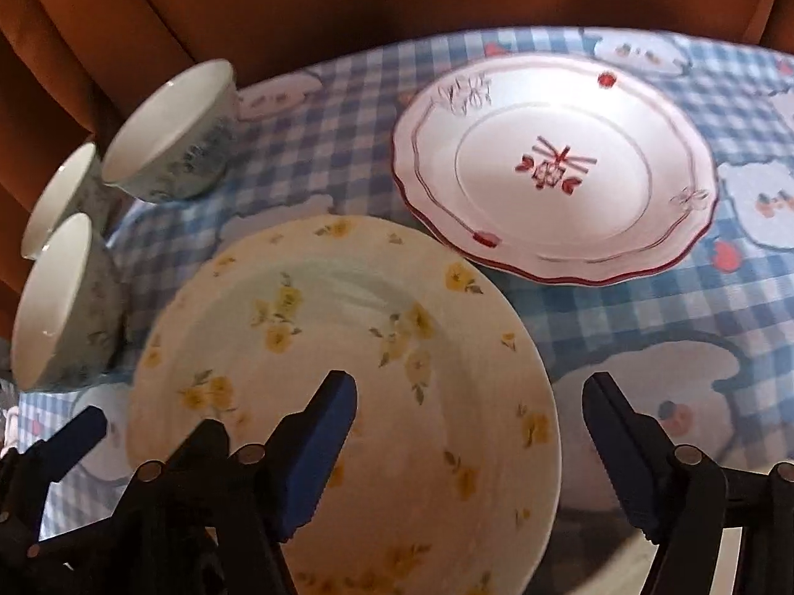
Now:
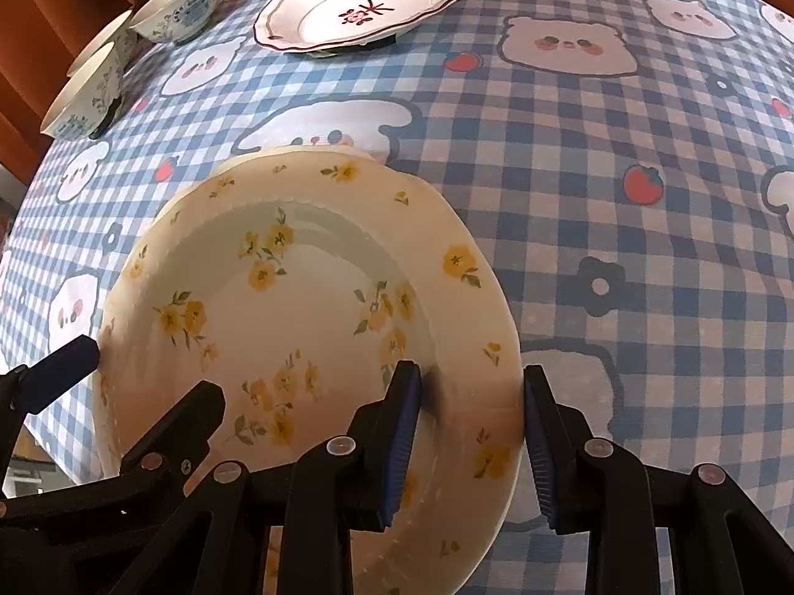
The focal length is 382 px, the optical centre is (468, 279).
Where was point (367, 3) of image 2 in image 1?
[542, 145]
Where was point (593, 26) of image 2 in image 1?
[773, 166]
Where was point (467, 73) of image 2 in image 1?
[739, 274]
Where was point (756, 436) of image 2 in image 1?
out of view
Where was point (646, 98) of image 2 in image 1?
out of view
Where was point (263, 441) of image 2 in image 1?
out of view
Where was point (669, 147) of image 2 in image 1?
out of view
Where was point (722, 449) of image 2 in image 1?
out of view
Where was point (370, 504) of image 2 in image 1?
on the gripper
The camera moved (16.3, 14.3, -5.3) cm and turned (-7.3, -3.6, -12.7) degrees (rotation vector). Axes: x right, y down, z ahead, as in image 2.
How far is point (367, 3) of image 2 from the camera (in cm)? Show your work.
Match in image 1: (542, 145)
Lens distortion: too large to triangulate
Depth ≈ 25.4 cm
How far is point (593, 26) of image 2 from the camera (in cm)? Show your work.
Match in image 1: (773, 166)
Lens distortion: too large to triangulate
Depth ≈ 24.0 cm
